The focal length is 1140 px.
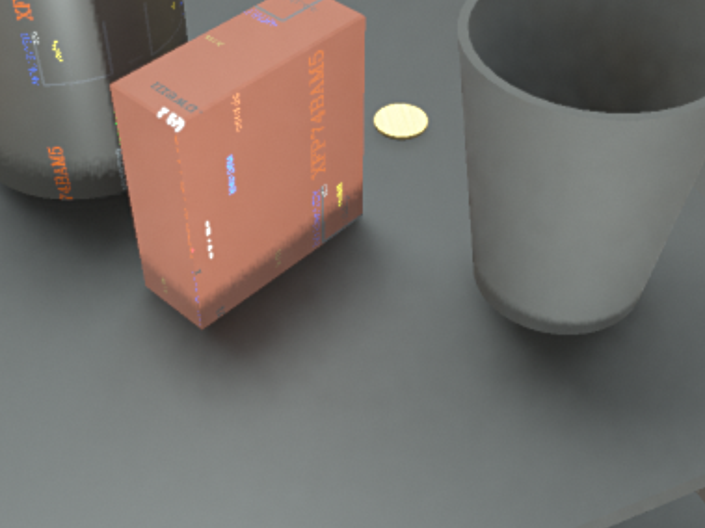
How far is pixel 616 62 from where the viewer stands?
0.369 meters

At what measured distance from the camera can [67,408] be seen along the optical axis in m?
0.349

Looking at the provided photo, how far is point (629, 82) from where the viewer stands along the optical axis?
0.370 meters

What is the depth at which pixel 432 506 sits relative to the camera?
325 mm

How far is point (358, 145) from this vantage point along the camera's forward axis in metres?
0.387

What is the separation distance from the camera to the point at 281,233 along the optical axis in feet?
1.242

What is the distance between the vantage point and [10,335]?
0.370m

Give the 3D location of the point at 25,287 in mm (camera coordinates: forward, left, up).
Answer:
(386, 111, -8)

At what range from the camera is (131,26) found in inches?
14.69

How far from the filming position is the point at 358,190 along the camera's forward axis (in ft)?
1.315
